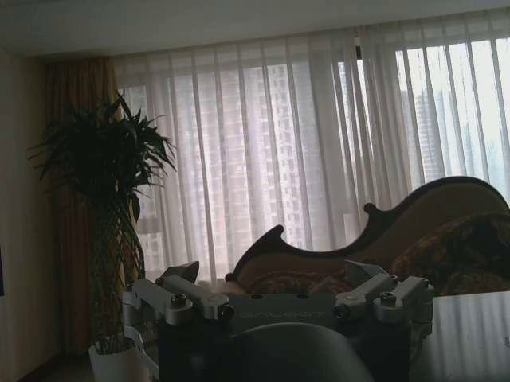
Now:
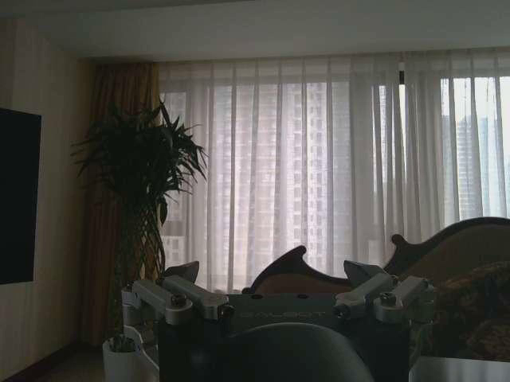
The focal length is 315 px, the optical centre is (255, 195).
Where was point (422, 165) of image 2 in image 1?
[386, 136]
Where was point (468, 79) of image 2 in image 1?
[420, 50]
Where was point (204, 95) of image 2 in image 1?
[164, 86]
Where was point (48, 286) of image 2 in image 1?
[22, 300]
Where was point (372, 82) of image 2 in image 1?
[331, 59]
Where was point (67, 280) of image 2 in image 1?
[42, 291]
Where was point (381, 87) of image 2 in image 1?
[340, 64]
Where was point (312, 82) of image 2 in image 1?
[273, 65]
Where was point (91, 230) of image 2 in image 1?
[62, 237]
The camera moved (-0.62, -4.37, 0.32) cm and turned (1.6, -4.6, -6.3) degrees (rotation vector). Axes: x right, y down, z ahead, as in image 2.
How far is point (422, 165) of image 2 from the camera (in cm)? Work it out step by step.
Match in image 1: (386, 136)
Lens distortion: small
Without the rotation = (386, 136) rotated by (-1.6, 4.6, 6.3) degrees = (422, 160)
Disparity in y = 160 - 165 = -5 px, too small to triangulate
Depth ≈ 235.0 cm
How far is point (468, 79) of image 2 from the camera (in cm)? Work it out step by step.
Match in image 1: (420, 50)
Lens distortion: small
Without the rotation = (420, 50) rotated by (-1.6, 4.6, 6.3) degrees = (467, 75)
Disparity in y = 75 - 79 = -4 px, too small to triangulate
Depth ≈ 236.1 cm
